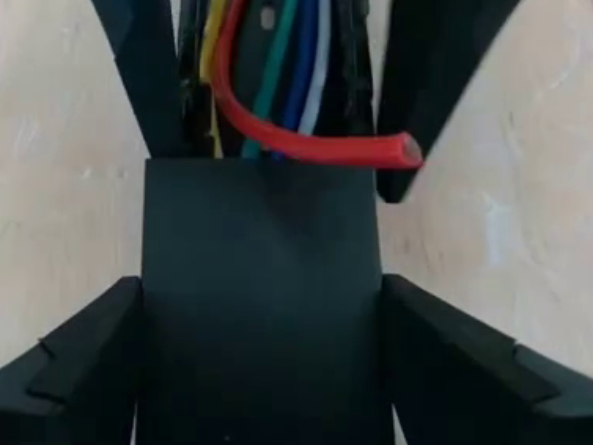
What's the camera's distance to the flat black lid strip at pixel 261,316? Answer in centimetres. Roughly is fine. 9 centimetres.
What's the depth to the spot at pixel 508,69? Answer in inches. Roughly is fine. 7 inches.
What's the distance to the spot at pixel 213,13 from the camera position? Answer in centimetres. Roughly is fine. 12 centimetres.
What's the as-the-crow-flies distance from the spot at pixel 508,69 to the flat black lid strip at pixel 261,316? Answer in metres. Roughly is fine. 0.14 metres.
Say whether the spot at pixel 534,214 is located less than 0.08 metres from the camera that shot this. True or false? False.
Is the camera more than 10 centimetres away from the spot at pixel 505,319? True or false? True.
